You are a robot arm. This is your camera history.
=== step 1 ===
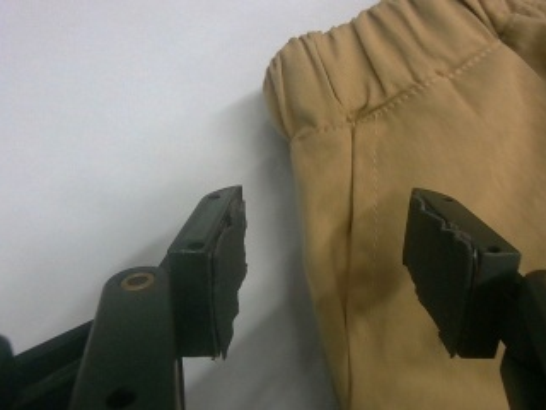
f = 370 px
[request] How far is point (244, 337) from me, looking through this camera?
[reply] ~0.12 metres
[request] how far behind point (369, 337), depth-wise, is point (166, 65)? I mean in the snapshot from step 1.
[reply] ~0.06 metres
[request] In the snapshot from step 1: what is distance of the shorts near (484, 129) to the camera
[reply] ~0.15 metres
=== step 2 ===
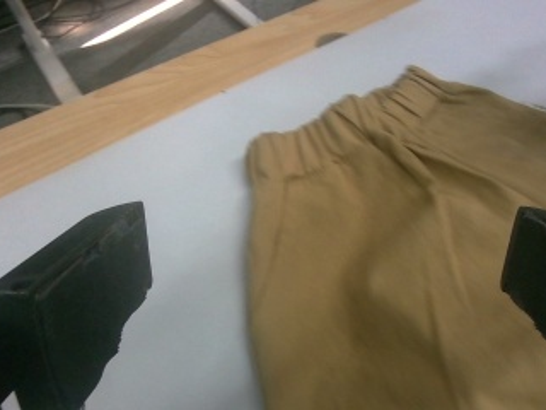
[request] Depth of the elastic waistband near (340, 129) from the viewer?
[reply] ~0.24 metres
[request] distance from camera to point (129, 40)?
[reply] ~1.43 metres
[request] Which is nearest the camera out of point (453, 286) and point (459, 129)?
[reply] point (453, 286)
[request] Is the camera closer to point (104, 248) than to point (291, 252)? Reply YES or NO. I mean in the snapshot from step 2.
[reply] YES
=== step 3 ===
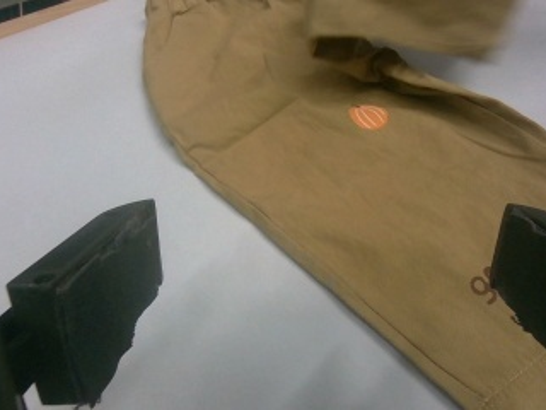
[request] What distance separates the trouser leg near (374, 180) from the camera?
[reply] ~0.21 metres
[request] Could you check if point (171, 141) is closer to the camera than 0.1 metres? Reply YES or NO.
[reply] NO
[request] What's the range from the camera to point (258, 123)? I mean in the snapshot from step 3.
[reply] ~0.24 metres
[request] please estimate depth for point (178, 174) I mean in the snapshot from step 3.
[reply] ~0.22 metres
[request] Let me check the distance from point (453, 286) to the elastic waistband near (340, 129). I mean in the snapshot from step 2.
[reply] ~0.12 metres
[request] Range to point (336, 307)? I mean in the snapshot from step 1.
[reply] ~0.10 metres
